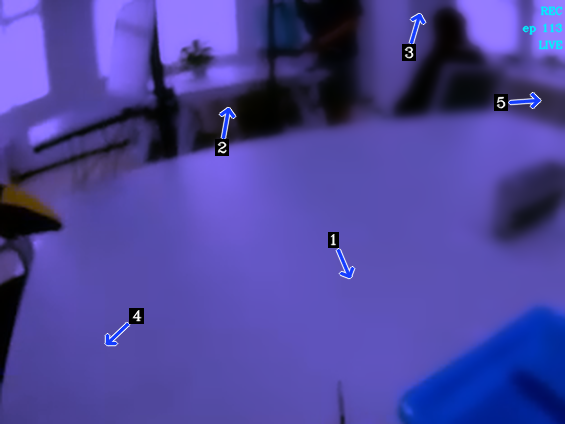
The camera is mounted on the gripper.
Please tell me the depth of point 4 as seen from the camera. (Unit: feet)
~0.9 feet
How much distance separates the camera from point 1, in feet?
~1.1 feet
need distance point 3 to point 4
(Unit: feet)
~12.7 feet
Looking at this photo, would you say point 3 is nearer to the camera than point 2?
no
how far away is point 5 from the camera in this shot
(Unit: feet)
~8.7 feet
